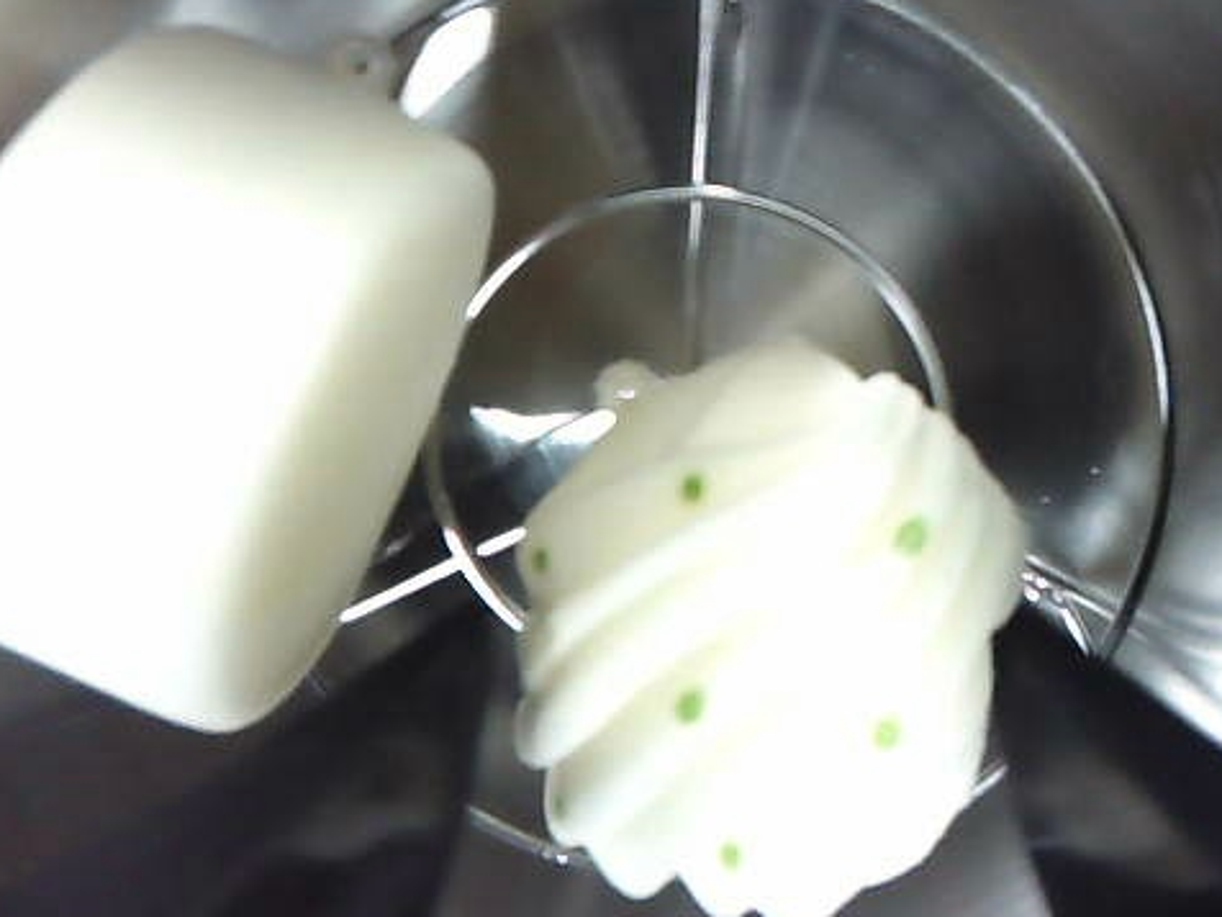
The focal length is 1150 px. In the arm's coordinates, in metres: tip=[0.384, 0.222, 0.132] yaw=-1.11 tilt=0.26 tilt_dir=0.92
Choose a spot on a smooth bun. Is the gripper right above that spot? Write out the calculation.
Smooth bun: pixel (180, 376)
Spot straight below the gripper: (745, 637)
Error right in the picture ≈ -0.040 m
Error up in the picture ≈ 0.032 m
Picture right, in the arm's axes = (cos(yaw), sin(yaw)) = (cos(-1.11), sin(-1.11)) = (0.445, -0.896)
Picture up, in the arm's axes = (-sin(yaw), cos(yaw)) = (0.896, 0.445)
Move = error right × picture right + error up × picture up = -0.040 × (0.445, -0.896) + 0.032 × (0.896, 0.445) = (0.011, 0.050) m
Goal = tip + move = (0.384, 0.222) + (0.011, 0.050) = (0.395, 0.272) m
Length of the move = √(0.011² + 0.050²) = 0.051 m
Lined up (within 0.02 m)? 0.051 ≥ 0.02, so no
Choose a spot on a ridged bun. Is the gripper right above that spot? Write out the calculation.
Ridged bun: pixel (768, 633)
Spot straight below the gripper: (745, 637)
Error right in the picture ≈ 0.004 m
Error up in the picture ≈ 0.008 m
Picture right, in the arm's axes = (cos(yaw), sin(yaw)) = (cos(-1.11), sin(-1.11)) = (0.445, -0.896)
Picture up, in the arm's axes = (-sin(yaw), cos(yaw)) = (0.896, 0.445)
Move = error right × picture right + error up × picture up = 0.004 × (0.445, -0.896) + 0.008 × (0.896, 0.445) = (0.009, 0.000) m
Goal = tip + move = (0.384, 0.222) + (0.009, 0.000) = (0.393, 0.222) m
Length of the move = √(0.009² + 0.000²) = 0.009 m
Lined up (within 0.02 m)? 0.009 < 0.02, so yes
